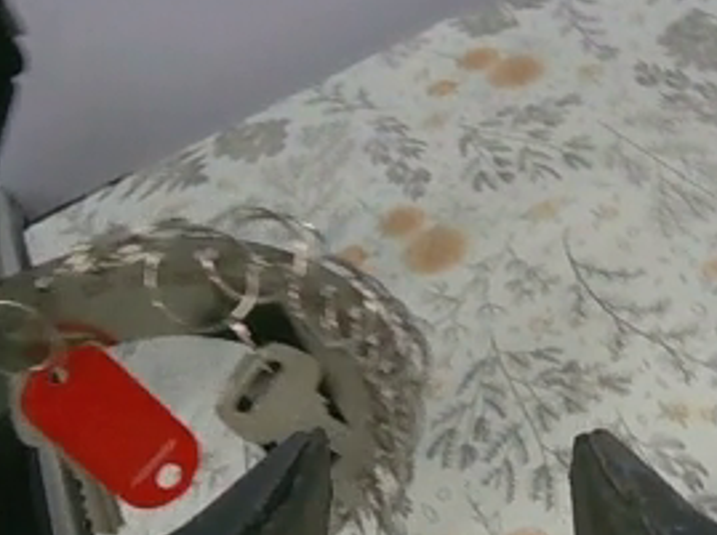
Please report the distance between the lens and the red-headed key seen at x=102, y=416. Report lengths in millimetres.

It's about 222 millimetres away.

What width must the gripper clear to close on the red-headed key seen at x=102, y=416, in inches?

Around 0.9 inches across.

